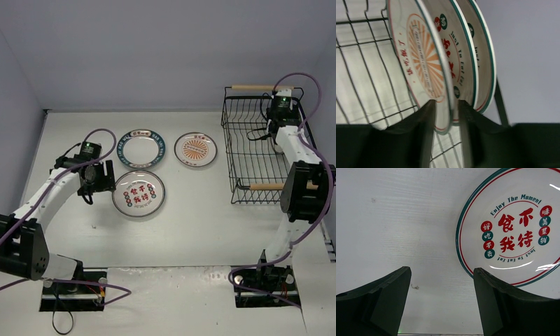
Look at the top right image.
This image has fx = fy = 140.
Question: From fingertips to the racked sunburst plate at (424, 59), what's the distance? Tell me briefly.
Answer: roughly 59 millimeters

